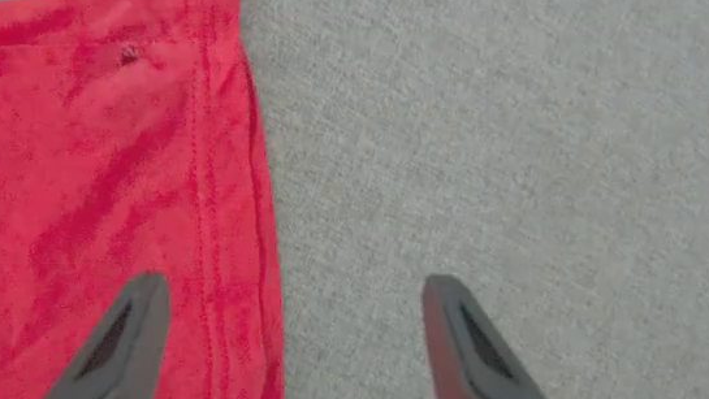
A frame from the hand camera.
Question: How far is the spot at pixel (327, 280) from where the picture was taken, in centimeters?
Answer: ~21.4 cm.

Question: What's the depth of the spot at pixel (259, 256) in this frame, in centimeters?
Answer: ~20.4 cm.

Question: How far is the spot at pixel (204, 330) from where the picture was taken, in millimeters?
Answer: ~195 mm.

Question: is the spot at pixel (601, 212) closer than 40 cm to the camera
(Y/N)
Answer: Y.

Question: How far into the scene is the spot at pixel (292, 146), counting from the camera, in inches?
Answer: ~8.6 in.

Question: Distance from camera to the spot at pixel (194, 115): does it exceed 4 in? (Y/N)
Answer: Y.

